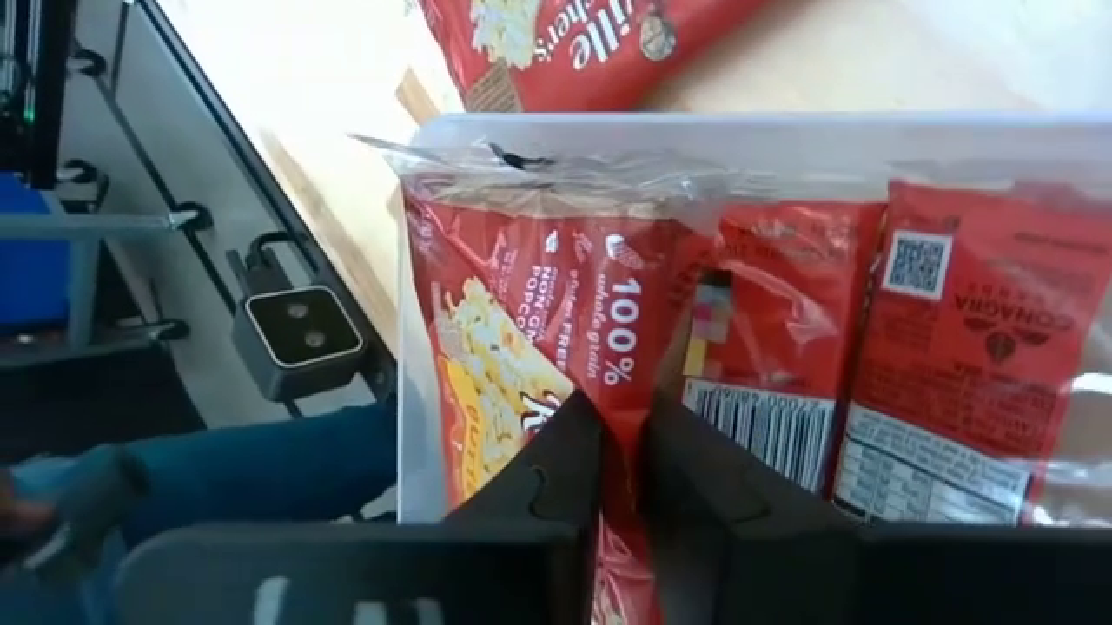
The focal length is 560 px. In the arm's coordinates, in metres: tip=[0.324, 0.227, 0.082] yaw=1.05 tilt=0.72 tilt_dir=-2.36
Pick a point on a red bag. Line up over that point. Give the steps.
Red bag: at (520, 375)
Where the gripper would land: (704, 368)
Gap right in the picture ~ -0.015 m
Gap up in the picture ~ 0.006 m
Picture right, in the arm's axes = (cos(yaw), sin(yaw)) = (cos(1.05), sin(1.05)) = (0.498, 0.867)
Picture up, in the arm's axes = (-sin(yaw), cos(yaw)) = (-0.867, 0.498)
Move = gap right * picture right + gap up * picture up = -0.015 * (0.498, 0.867) + 0.006 * (-0.867, 0.498) = (-0.013, -0.010) m
Goal = tip + move = (0.324, 0.227) + (-0.013, -0.010) = (0.311, 0.217) m
Distance to move = sqrt((-0.013)**2 + (-0.010)**2) = 0.016 m
Lined up to begin with (within 0.02 m)? 0.016 < 0.02, so yes
